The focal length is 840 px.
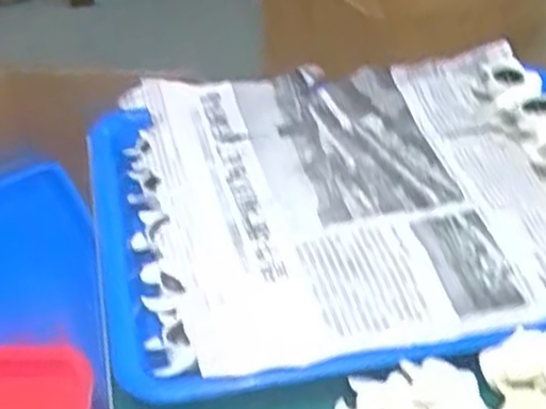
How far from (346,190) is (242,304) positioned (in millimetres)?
113

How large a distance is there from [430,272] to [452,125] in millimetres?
152

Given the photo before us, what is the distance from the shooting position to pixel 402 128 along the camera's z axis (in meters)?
0.57

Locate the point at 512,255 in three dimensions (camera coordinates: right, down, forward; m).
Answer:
(0.139, 0.029, 0.486)

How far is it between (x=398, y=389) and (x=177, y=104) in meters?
0.26

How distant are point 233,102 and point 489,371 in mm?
274

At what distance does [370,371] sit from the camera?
0.42 m

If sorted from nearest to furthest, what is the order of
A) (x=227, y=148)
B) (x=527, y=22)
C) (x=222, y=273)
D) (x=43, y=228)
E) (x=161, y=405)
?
(x=161, y=405)
(x=222, y=273)
(x=227, y=148)
(x=43, y=228)
(x=527, y=22)

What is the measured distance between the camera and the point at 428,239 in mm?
493

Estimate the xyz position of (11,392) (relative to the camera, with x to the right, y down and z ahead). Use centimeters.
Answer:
(-26.8, 19.2, 84.1)

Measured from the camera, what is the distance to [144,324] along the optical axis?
1.530 feet

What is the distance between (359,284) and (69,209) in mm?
627

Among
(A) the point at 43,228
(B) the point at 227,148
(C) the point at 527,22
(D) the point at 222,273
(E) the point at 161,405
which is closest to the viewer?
(E) the point at 161,405

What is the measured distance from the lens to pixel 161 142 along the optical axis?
0.56 m

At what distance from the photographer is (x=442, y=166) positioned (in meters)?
0.55

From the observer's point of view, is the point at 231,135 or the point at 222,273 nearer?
the point at 222,273

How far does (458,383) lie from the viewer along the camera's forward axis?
1.385 feet

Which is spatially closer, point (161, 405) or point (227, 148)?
point (161, 405)

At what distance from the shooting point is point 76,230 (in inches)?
40.68

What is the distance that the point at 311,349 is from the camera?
42.0 cm

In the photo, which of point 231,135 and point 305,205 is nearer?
point 305,205

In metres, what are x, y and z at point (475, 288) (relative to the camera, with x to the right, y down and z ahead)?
(0.113, 0.047, 0.467)

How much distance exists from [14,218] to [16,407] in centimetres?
25.6
